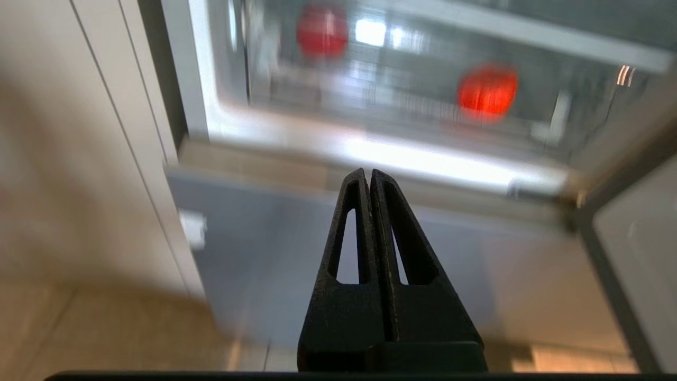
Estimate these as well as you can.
1. I want to know how far point (84, 132) is from point (641, 210). Answer in cm. Round it. Use a full sentence.
Measured point to point, point (84, 132) and point (641, 210) are 73 cm apart.
2. I want to know how far point (470, 211) is from point (257, 66). Answer in cm. Round it. Use a full sentence.
Measured point to point, point (470, 211) and point (257, 66) are 34 cm apart.
3. I want to know how far point (101, 219) is from point (192, 38). Answer in cm. Round it. Use a full sentence.
Measured point to point, point (101, 219) and point (192, 38) are 52 cm apart.
4. Which has the larger distance to the camera, point (192, 38) or point (101, 219)? Use a full sentence.
From the camera's viewpoint, the farther of point (192, 38) and point (101, 219) is point (101, 219).
5. From where this photo was taken, how far away is point (257, 66)? Answer in cm. Round it. Use a full sentence.
The camera sees point (257, 66) at a depth of 43 cm.
6. Who's closer to the camera, point (470, 211) or point (641, 210)? Use a full sentence.
Comparing how far point (470, 211) and point (641, 210) are from the camera, the nearer is point (641, 210).
7. How far back from the lens is point (513, 21)? Answer in cm. Round it. Use a full sentence.
The picture puts point (513, 21) at a depth of 34 cm.
8. Find the distance between point (84, 132) and the camera. Answer in cm. Round it. Use a full sentence.
Point (84, 132) is at a depth of 51 cm.
